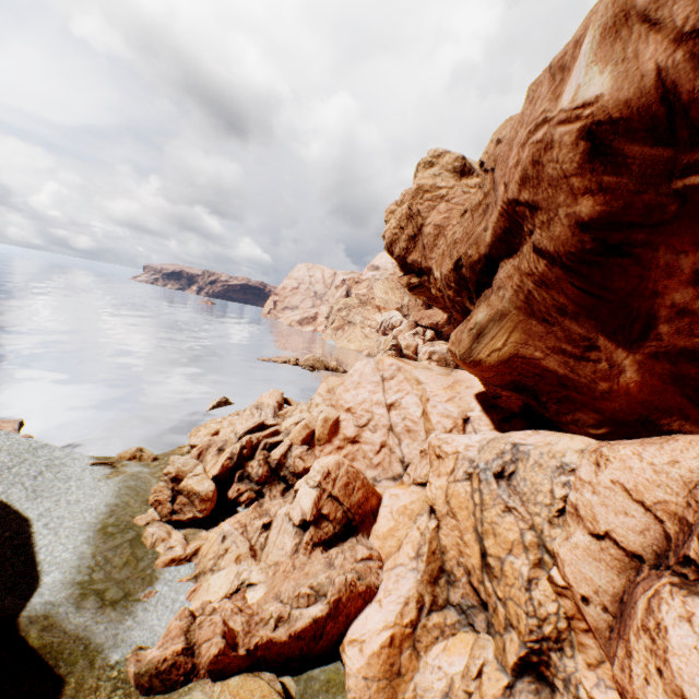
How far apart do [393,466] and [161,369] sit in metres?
39.0

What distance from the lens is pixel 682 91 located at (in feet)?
23.5

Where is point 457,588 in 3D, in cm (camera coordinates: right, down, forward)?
(423, 939, 1375)

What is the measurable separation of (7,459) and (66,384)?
18.2 meters

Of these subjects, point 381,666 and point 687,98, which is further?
point 381,666

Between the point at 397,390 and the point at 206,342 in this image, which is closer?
the point at 397,390

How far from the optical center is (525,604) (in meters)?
11.0

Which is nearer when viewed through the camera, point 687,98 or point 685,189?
point 687,98

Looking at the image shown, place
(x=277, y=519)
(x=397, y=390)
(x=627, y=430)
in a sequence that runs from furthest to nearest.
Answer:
(x=397, y=390)
(x=277, y=519)
(x=627, y=430)

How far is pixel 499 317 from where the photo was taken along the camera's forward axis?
1305 centimetres

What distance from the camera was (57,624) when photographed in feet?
38.4

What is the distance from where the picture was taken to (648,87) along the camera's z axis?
7.58m

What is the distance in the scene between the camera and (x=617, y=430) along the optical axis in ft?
37.9

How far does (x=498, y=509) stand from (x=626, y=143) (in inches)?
445

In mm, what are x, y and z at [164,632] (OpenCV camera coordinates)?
(-6170, 9446, 11648)

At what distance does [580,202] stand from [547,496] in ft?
29.5

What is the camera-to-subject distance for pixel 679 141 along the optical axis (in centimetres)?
765

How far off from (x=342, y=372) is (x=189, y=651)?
5755 centimetres

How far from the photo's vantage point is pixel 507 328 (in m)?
12.8

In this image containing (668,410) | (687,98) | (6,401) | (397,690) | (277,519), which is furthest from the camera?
(6,401)

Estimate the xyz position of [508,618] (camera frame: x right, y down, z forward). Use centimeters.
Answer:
(524, 888, 1152)

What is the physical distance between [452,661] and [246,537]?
9.94 meters

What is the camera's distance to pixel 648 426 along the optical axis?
10930 mm
